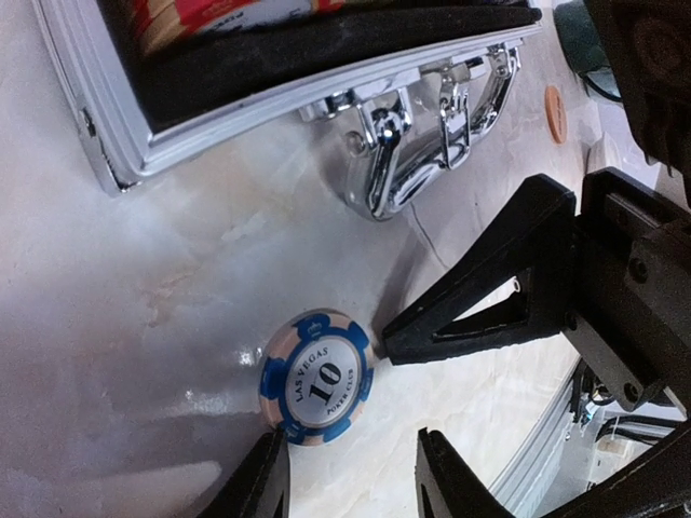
[request] Is the point at column 500, row 498 more in the foreground than the point at column 29, row 123?
[reply] no
[request] Is the point at column 472, row 258 more in the foreground than the point at column 582, row 136?
[reply] yes
[request] Is the point at column 552, row 382 more in the foreground than the point at column 514, row 98?
[reply] no
[request] What is the distance between the camera and the point at column 520, row 370? Tell me briefly.
[reply] Somewhere near 21.9 centimetres.
[request] Using depth, how far is the point at column 520, row 370 from the point at column 500, row 498? Tell me briefly.
[reply] About 10.2 centimetres, straight-line.
